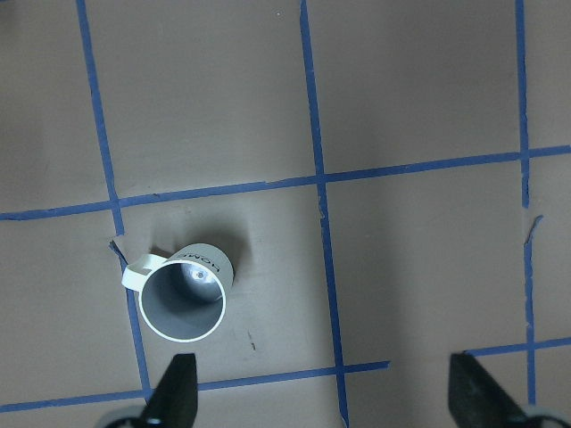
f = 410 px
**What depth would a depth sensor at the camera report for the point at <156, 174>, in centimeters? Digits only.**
47.5

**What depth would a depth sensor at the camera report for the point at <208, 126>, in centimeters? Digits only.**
46.9

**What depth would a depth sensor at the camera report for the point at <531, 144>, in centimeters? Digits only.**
47.8

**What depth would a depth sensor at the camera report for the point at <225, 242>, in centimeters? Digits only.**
48.9

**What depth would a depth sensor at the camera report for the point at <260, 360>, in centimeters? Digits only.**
50.9

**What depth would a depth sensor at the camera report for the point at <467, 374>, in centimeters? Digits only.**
13.1

